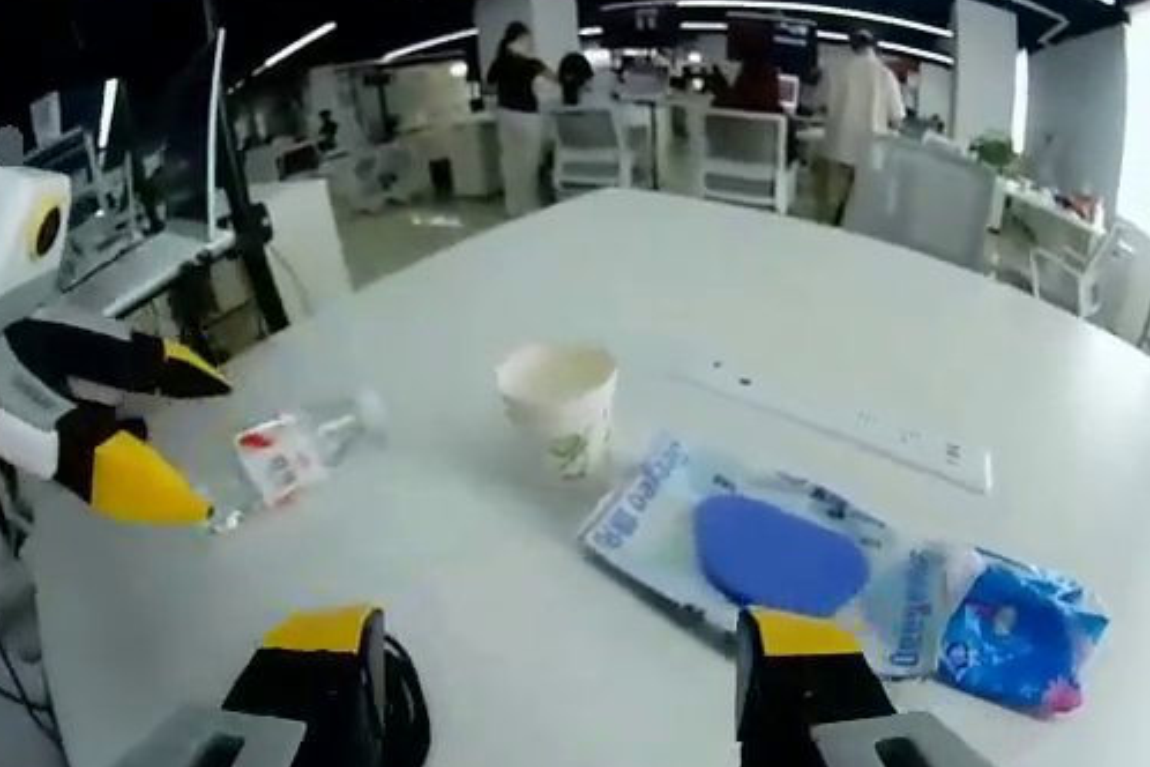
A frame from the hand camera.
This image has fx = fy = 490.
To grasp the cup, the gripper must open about 6 cm.
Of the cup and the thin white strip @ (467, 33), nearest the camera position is the cup.
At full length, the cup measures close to 9 cm.
